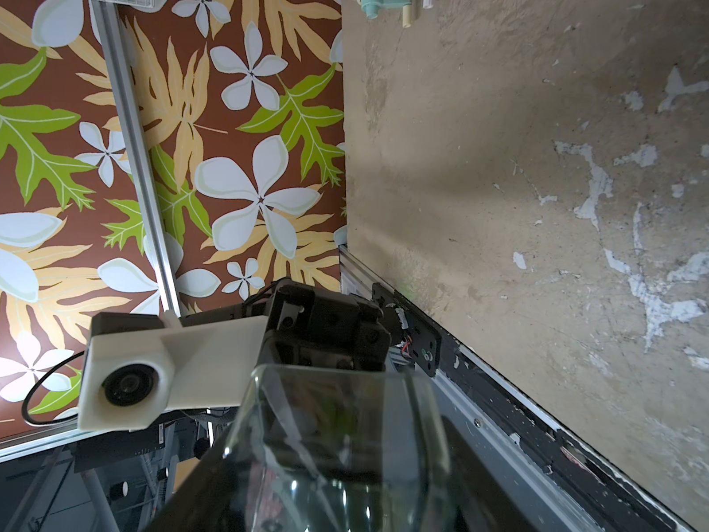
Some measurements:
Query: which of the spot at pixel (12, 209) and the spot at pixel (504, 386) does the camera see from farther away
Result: the spot at pixel (12, 209)
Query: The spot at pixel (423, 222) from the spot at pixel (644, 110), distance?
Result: 0.251 meters
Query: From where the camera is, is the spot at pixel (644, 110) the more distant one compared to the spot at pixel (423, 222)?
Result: no
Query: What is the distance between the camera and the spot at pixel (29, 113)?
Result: 0.454 meters
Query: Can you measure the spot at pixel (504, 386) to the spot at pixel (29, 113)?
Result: 0.798 meters
